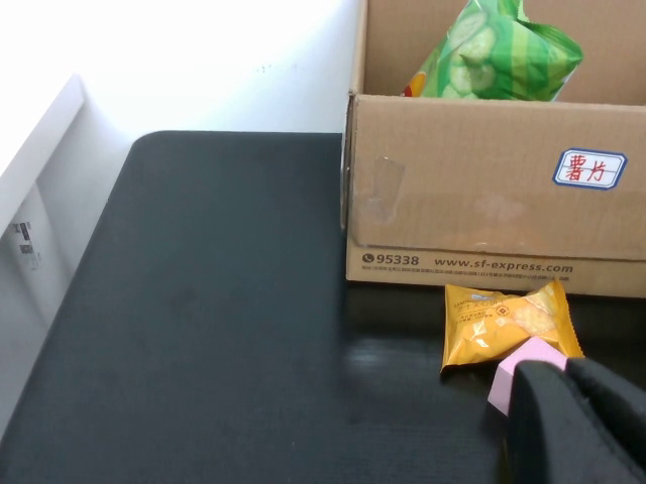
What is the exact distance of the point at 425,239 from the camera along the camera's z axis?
1.392 ft

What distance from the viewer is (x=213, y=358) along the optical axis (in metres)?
0.414

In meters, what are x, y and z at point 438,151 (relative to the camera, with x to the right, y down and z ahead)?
(0.072, -0.063, 0.371)

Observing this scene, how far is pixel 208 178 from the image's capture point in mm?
573

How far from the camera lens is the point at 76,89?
2.089ft

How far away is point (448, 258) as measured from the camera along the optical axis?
17.28 inches

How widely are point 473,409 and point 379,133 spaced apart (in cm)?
18.4

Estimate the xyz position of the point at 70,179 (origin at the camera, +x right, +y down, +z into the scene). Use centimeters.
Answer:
(-29.4, -9.0, 72.8)

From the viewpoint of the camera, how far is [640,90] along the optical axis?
587mm

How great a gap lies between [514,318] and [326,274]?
0.146 m

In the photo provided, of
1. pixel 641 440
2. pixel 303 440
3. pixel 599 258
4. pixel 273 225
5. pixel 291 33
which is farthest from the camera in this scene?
pixel 291 33

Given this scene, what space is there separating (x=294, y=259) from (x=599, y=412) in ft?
1.329

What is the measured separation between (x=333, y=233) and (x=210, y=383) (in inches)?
7.07

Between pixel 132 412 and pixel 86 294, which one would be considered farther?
pixel 86 294

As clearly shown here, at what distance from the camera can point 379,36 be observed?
22.95 inches

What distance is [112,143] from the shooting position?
27.37 inches

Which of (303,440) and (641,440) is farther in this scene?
(303,440)
